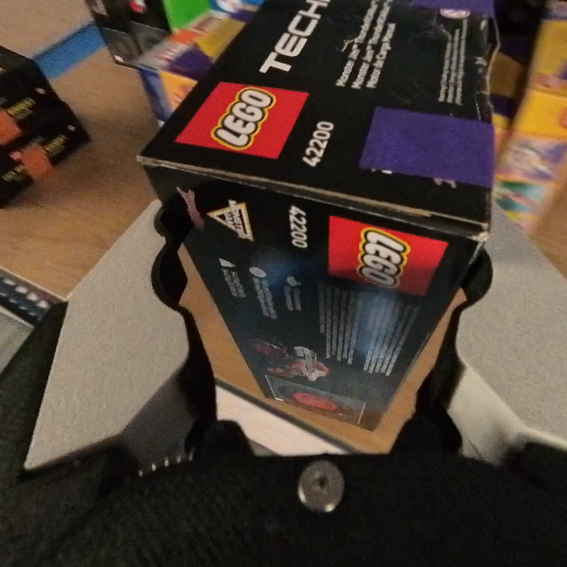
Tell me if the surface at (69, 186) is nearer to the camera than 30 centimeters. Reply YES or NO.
NO
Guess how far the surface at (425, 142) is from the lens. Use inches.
about 3.6 inches
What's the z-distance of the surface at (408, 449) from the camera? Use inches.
about 2.4 inches
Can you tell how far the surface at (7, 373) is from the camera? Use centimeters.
about 7.9 centimeters
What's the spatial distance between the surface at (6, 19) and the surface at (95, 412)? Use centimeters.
about 93.4 centimeters
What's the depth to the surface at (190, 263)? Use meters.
about 0.400 meters
